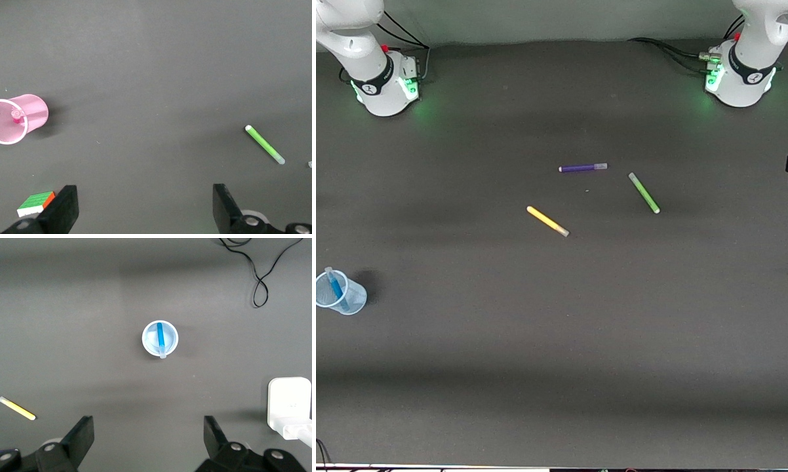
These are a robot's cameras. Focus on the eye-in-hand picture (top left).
what depth is the spot at <59, 0> at
Use cm.
Answer:
48.6 cm
For the log: distance between the spot at <59, 0> and the spot at <68, 37>? Use cm.
Answer:
7.6 cm
Given the spot at <104, 69> and the spot at <209, 219>, return the one closer to the camera.
Answer:
The spot at <104, 69>
How far does the camera sit from the small coloured cube at <37, 202>? Use cm.
Answer:
54.8 cm
From the viewpoint of this shot, is the spot at <265, 166> under 33 cm away?
Answer:
Nope
What's the depth to the spot at <144, 71>? Use cm.
Answer:
52.0 cm
depth from camera for the spot at <68, 37>
Use cm.
Answer:
50.4 cm
What's the camera depth reading for the spot at <194, 127>? Use cm.
Answer:
54.9 cm
